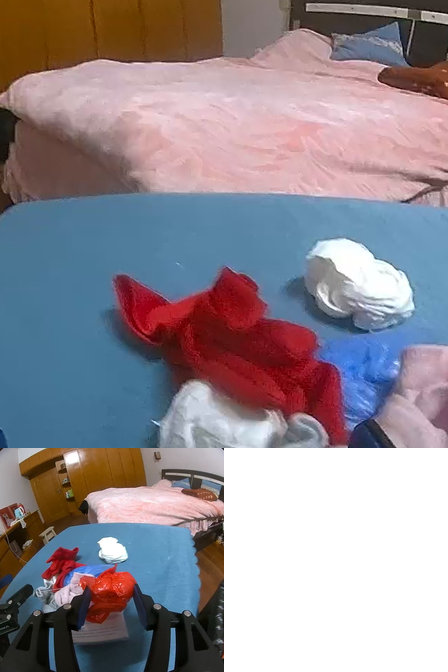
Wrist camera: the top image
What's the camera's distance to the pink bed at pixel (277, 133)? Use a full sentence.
The distance between the lens and the pink bed at pixel (277, 133) is 0.70 m.
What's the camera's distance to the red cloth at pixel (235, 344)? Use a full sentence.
The distance between the lens and the red cloth at pixel (235, 344) is 0.18 m.
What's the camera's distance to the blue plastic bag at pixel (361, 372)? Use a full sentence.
The distance between the lens and the blue plastic bag at pixel (361, 372) is 0.20 m.
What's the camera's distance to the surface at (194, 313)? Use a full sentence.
The distance between the lens and the surface at (194, 313) is 0.21 m.
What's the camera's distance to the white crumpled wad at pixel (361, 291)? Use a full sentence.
The distance between the lens and the white crumpled wad at pixel (361, 291) is 0.27 m.
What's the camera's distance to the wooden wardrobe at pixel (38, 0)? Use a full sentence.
The distance between the lens and the wooden wardrobe at pixel (38, 0) is 2.48 m.
